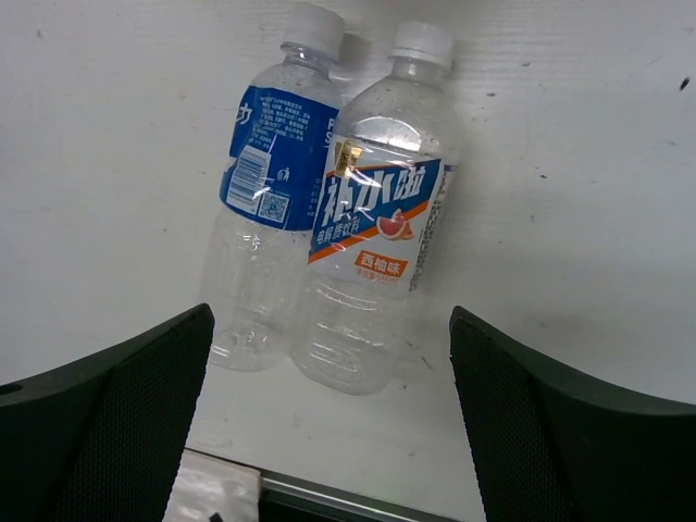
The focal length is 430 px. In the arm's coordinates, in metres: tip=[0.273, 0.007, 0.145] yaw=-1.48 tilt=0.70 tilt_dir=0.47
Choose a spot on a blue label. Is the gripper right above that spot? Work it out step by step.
Blue label: at (281, 138)
Where the gripper would land: (377, 267)
Error right in the image ≈ -0.052 m
Error up in the image ≈ 0.063 m
Image right, in the arm's axes = (cos(yaw), sin(yaw)) = (cos(-1.48), sin(-1.48)) = (0.091, -0.996)
Image up, in the arm's axes = (-sin(yaw), cos(yaw)) = (0.996, 0.091)
Move = error right * image right + error up * image up = -0.052 * (0.091, -0.996) + 0.063 * (0.996, 0.091) = (0.058, 0.058) m
New position = tip + move = (0.273, 0.007) + (0.058, 0.058) = (0.331, 0.065) m
Distance to move = sqrt(0.058^2 + 0.058^2) = 0.082 m
Lined up (within 0.02 m)? 0.082 >= 0.02, so no
